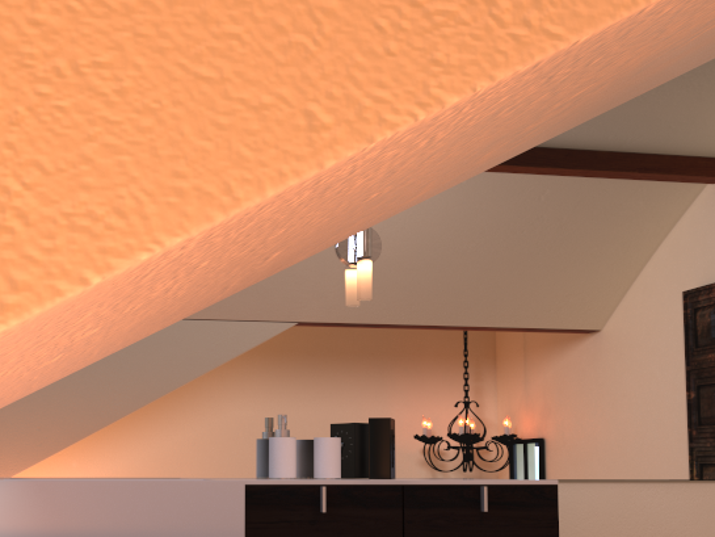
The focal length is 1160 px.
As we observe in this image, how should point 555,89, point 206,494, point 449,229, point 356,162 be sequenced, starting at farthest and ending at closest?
point 449,229 → point 206,494 → point 555,89 → point 356,162

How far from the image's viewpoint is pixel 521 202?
3.51 meters

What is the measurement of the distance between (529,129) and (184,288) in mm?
246

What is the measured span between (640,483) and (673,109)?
1.15 metres

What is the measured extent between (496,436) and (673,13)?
2979 millimetres

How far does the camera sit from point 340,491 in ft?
9.28

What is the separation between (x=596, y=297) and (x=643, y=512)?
0.65 m

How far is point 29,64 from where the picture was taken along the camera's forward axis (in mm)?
319

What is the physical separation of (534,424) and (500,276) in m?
0.44

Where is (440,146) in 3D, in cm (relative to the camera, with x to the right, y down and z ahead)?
(3, -5, 45)

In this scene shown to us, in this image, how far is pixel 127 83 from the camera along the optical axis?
325 millimetres

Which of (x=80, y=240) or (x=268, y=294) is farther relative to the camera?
(x=268, y=294)

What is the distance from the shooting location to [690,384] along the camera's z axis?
354 centimetres

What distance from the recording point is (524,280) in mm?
3458

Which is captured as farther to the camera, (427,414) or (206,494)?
(427,414)

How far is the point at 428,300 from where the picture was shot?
3.37 m

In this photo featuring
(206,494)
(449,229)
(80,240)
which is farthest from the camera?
(449,229)

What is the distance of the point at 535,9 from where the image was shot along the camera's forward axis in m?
0.36

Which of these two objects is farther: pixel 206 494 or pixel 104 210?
pixel 206 494

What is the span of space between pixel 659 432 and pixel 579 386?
11.2 inches

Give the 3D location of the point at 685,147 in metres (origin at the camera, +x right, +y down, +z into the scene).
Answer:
(1.00, -0.36, 3.69)

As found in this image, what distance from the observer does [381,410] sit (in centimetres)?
327

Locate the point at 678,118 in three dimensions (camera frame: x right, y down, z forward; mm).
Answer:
(982, -453, 3706)
